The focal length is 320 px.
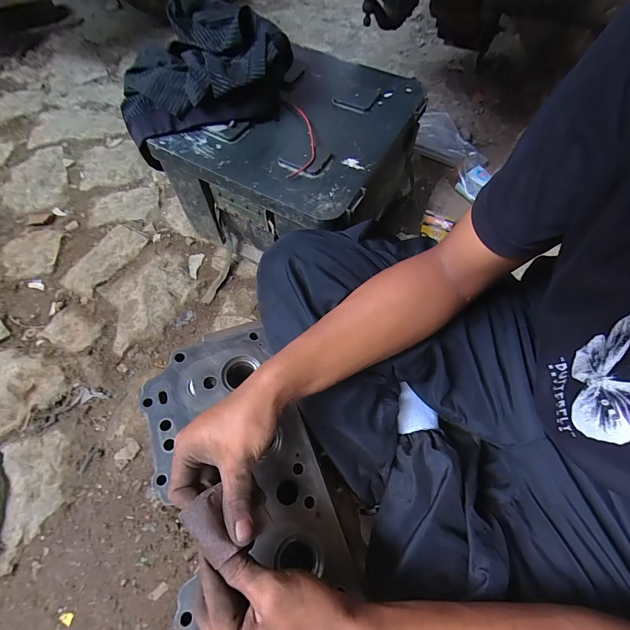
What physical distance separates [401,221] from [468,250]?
1.362 ft

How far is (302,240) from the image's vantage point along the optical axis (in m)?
0.392

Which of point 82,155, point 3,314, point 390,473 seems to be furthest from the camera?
point 82,155

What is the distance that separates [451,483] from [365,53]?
1.291m

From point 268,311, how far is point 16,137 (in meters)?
0.970

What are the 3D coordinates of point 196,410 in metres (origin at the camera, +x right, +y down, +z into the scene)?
(-0.142, 0.114, 0.378)

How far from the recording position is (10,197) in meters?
0.743

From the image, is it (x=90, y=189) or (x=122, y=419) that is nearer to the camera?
(x=122, y=419)

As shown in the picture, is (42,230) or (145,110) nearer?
(145,110)

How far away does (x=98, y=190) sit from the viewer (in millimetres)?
761

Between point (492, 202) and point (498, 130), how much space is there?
786mm

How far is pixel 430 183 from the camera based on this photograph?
779mm

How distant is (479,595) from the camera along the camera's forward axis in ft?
0.904

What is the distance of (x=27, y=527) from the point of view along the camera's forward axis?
440mm

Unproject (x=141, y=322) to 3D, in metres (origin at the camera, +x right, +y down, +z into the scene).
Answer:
(-0.328, 0.014, 0.596)

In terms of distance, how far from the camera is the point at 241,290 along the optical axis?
25.63 inches

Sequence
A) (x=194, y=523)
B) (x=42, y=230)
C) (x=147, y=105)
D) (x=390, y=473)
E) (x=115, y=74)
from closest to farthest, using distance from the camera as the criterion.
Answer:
(x=194, y=523), (x=390, y=473), (x=147, y=105), (x=42, y=230), (x=115, y=74)

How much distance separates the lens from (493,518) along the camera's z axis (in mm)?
349

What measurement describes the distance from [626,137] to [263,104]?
1.544 ft

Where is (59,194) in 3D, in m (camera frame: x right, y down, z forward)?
(-0.608, -0.288, 0.752)

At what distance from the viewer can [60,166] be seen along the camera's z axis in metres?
0.786

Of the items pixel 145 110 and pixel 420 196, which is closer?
pixel 145 110

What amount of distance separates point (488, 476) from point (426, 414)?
0.105 metres
